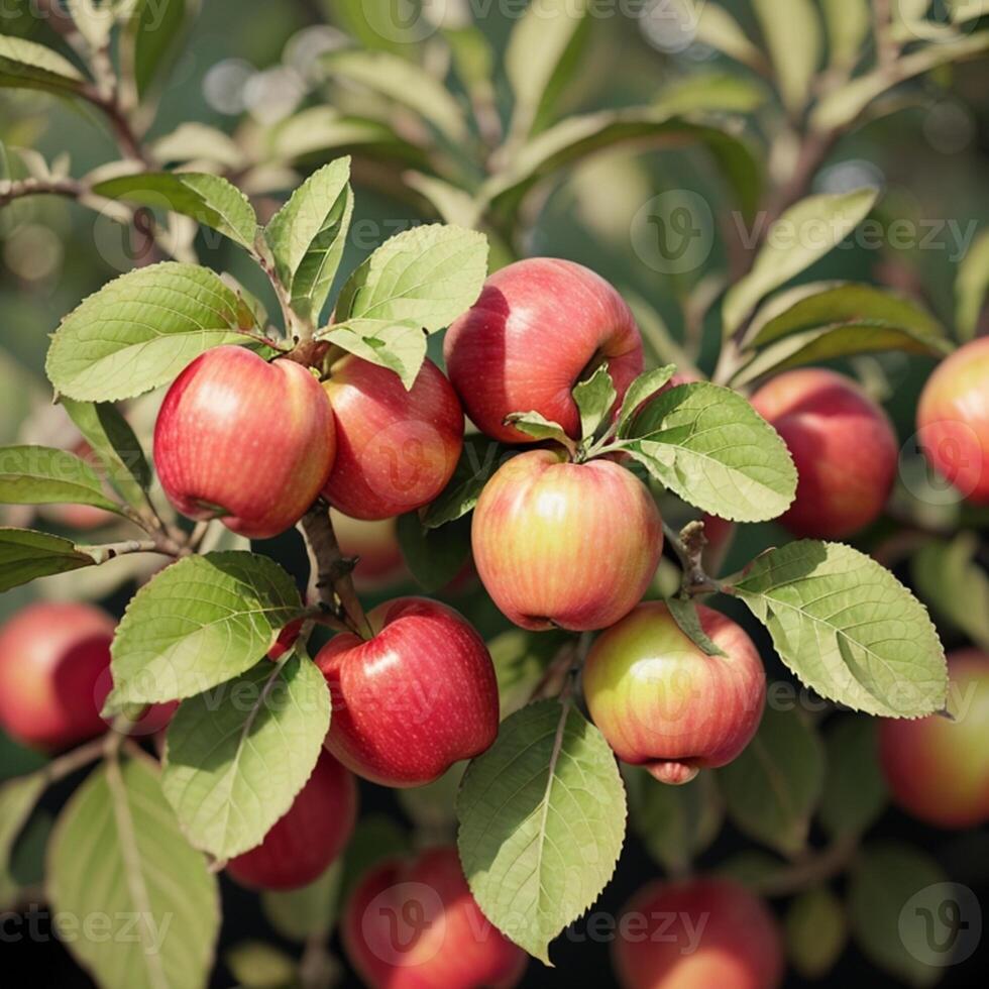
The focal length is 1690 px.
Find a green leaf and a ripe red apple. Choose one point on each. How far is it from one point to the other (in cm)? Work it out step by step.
Green leaf: at (540, 823), depth ~ 59.2 cm
Ripe red apple: at (538, 344), depth ~ 58.3 cm
Difference across the image ~ 16.7 cm
Depth difference = 59.2 - 58.3 = 0.9 cm
Distance = sqrt(difference across the image**2 + depth difference**2) = sqrt(16.7**2 + 0.9**2) = 16.7 cm
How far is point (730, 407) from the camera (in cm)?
57.5
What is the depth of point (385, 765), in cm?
58.0
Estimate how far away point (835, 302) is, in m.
0.711
